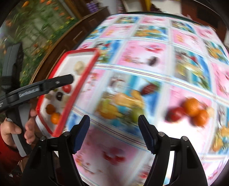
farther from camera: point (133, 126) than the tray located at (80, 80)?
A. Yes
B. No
B
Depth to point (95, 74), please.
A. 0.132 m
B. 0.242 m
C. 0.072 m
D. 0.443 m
B
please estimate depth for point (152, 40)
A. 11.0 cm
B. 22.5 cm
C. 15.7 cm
B
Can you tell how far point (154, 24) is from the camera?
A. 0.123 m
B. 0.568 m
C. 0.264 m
C
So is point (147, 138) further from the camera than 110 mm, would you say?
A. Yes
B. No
B
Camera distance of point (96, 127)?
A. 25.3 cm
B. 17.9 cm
B
